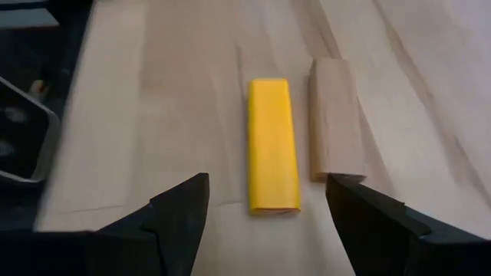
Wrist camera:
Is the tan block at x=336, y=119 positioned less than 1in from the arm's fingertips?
no

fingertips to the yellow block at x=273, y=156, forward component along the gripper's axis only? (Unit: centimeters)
1.8cm

